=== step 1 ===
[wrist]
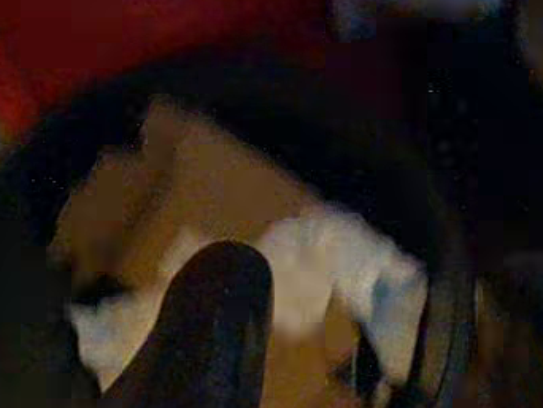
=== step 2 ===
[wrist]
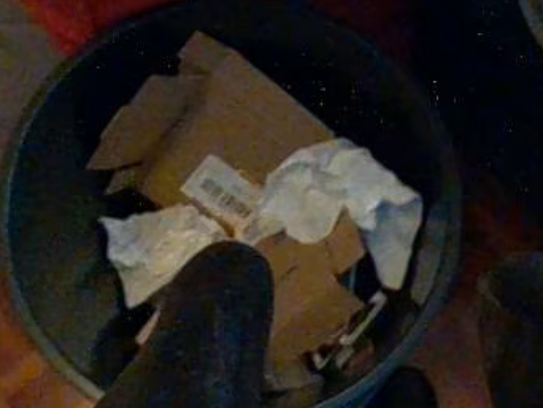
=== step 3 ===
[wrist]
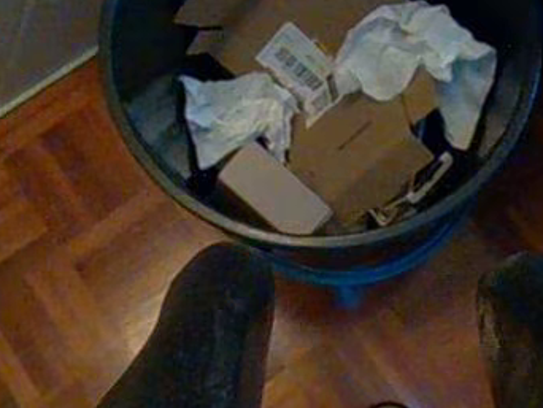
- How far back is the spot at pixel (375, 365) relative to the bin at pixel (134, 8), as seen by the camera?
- approximately 20.8 centimeters
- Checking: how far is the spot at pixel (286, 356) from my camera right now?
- approximately 62.2 centimeters
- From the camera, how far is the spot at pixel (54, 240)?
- approximately 67.7 centimeters
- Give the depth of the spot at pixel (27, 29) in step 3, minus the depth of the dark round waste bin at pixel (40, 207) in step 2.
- 20.5 centimeters
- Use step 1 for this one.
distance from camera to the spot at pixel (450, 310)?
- approximately 28.4 centimeters
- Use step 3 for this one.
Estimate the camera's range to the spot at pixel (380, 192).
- approximately 42.6 centimeters
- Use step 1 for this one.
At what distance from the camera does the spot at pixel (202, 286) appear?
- approximately 8.3 centimeters
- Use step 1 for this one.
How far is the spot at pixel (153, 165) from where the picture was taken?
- approximately 37.1 centimeters
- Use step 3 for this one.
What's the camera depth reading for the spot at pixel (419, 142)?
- approximately 40.7 centimeters
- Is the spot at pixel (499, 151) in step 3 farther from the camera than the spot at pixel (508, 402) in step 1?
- yes
